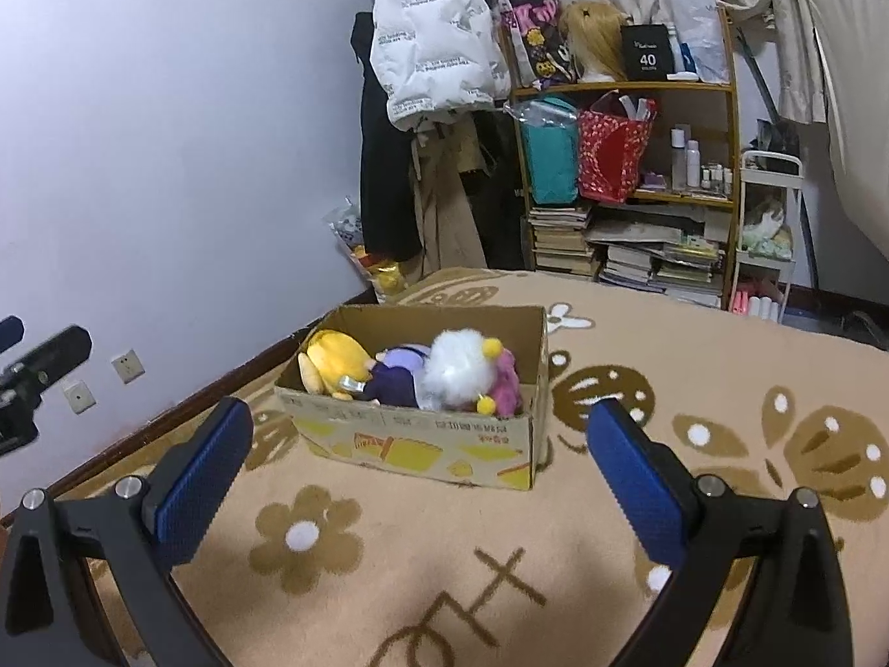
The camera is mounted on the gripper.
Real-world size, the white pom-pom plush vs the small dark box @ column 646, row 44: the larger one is the small dark box.
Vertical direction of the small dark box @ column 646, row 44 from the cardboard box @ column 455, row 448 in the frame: up
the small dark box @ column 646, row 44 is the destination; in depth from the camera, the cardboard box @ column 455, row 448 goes farther
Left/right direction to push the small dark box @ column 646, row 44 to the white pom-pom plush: left.
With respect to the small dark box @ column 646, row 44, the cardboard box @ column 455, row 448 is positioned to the left in the frame.
